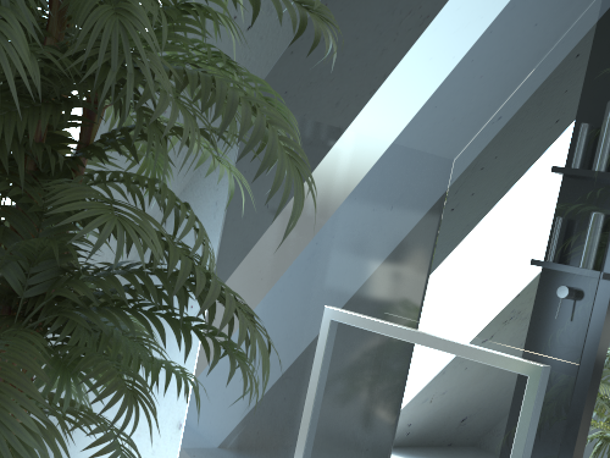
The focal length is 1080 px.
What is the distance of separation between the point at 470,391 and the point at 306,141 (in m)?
0.87

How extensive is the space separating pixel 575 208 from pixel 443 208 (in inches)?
13.8

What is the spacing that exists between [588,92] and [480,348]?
60 centimetres

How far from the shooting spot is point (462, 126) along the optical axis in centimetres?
264

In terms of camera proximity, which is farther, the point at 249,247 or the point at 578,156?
the point at 249,247

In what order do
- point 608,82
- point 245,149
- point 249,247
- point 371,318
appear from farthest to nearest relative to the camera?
point 249,247, point 371,318, point 608,82, point 245,149

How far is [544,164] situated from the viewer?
2.47 m

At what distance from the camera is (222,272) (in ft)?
10.4

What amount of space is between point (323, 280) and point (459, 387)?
52cm

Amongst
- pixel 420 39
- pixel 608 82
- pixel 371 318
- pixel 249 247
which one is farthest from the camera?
pixel 249 247

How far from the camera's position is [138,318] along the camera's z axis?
161 centimetres

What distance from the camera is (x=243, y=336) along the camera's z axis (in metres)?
1.51

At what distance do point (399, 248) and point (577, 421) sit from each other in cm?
104

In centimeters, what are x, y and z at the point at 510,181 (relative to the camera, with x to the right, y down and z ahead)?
(46, -11, 253)

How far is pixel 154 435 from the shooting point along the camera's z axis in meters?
3.29

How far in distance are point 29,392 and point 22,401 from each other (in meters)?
0.02

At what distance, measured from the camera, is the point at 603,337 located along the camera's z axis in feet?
11.0

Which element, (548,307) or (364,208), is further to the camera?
(364,208)

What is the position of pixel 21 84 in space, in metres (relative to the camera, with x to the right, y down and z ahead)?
(-0.43, -0.22, 1.65)

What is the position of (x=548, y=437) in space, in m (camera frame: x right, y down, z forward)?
(0.53, 0.45, 2.37)

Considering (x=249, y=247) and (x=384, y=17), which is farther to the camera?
(x=249, y=247)

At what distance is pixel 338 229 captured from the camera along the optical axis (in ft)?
9.43

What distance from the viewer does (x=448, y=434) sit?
8.35 ft
